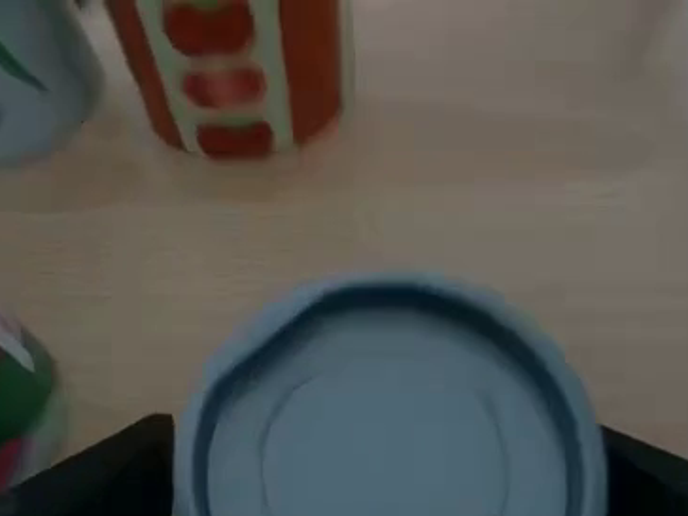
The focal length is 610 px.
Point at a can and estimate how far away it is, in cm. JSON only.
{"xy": [384, 469], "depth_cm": 9.4}
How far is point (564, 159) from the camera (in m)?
0.161
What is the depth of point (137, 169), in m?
0.168
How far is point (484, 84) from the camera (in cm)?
17.6
